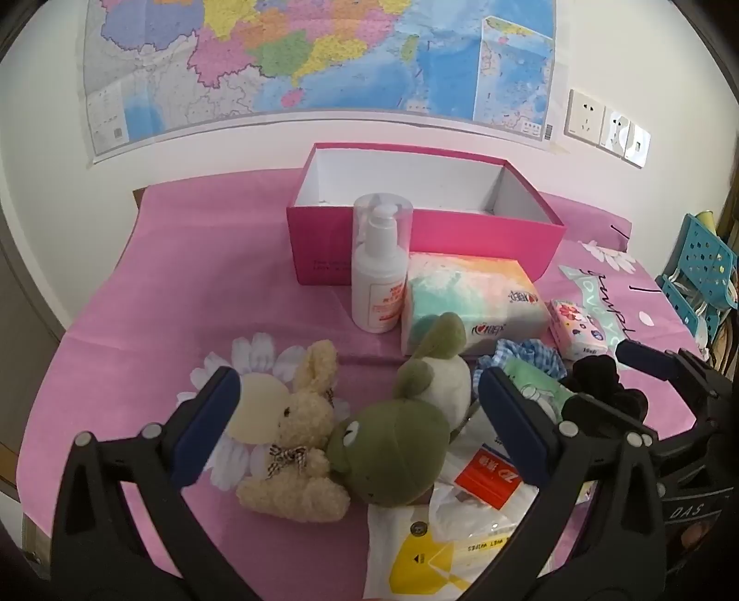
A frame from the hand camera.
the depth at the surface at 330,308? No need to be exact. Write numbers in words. Two hundred seventy-one millimetres.
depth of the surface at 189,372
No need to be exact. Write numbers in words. Two hundred six millimetres.
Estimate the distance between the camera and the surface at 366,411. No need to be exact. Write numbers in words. One hundred forty-nine millimetres.
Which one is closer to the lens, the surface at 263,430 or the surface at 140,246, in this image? The surface at 263,430.
